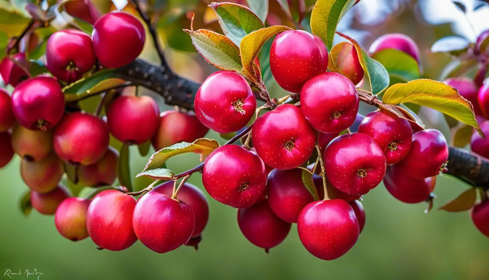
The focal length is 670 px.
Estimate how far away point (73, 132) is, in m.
0.41
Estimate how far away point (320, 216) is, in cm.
32.1
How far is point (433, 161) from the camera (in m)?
0.35
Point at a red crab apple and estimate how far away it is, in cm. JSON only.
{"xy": [283, 137], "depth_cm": 31.2}
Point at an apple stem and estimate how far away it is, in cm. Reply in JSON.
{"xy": [322, 172], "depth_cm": 33.5}
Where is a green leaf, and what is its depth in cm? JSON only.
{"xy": [433, 99], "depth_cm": 33.9}
